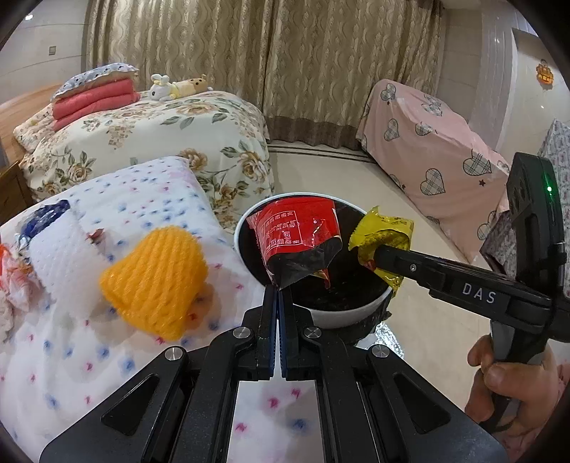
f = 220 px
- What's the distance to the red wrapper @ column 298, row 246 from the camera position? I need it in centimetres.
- It's roughly 10.0 centimetres from the lens.
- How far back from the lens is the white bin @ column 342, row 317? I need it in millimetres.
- It's roughly 181 millimetres from the lens.
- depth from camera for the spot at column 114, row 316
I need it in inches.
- Estimated at 5.3 inches.
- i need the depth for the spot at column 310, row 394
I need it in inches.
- Close to 4.4 inches.
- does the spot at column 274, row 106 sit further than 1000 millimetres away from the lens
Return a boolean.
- true
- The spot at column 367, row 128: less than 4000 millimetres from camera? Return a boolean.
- true
